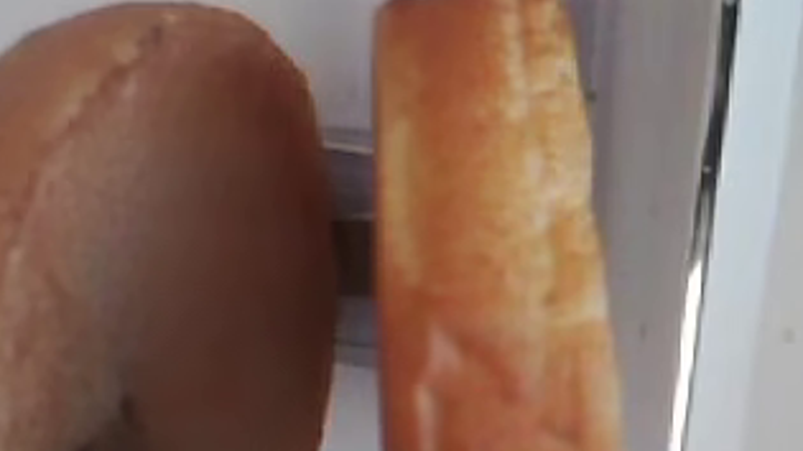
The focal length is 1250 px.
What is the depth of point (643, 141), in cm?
17.7
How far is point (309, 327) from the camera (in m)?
0.175
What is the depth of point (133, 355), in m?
0.125
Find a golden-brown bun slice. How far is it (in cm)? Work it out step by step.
Pixel: (493, 322)
Edges: (385, 439), (617, 431)
Size in pixels = sqrt((617 - 385)^2 + (439 - 431)^2) = 232 px
Actual size ≈ 1.8 cm
Distance from the camera = focal length * actual size / size in pixels = 1250 * 1.8 / 232 = 9.7 cm
